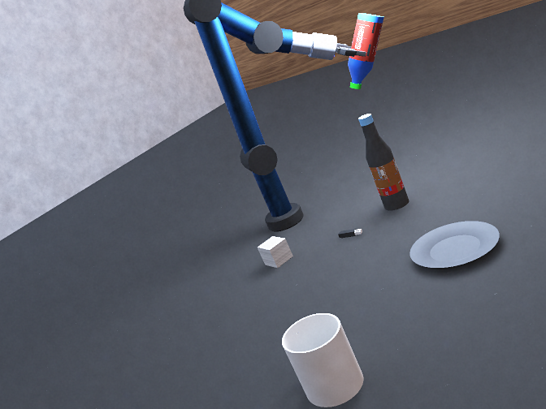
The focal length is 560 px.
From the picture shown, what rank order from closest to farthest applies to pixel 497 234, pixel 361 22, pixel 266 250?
1. pixel 497 234
2. pixel 266 250
3. pixel 361 22

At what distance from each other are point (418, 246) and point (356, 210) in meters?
0.323

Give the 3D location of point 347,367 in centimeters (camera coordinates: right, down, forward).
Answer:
(10.7, 23.4, 81.7)

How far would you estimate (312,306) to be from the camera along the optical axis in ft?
3.599

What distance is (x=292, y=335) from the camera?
0.867m

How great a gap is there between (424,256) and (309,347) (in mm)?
325

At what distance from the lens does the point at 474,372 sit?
78.0 centimetres

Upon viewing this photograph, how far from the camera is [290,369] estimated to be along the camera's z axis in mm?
943

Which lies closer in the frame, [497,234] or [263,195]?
[497,234]

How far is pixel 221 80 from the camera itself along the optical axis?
1387mm

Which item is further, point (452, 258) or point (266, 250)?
point (266, 250)

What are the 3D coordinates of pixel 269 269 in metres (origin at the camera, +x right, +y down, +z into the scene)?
(-0.009, 0.153, 1.318)

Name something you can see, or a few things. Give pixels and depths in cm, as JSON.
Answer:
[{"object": "cube", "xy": [275, 251], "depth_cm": 130.0}, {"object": "bottle", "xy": [364, 44], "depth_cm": 146.4}, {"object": "mug", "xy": [326, 363], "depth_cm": 80.0}]

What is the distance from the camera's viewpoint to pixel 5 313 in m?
1.792

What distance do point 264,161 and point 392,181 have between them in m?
0.328

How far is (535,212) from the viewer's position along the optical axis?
1.092 m

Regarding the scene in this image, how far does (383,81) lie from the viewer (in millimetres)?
2649

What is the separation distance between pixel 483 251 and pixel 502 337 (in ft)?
0.749
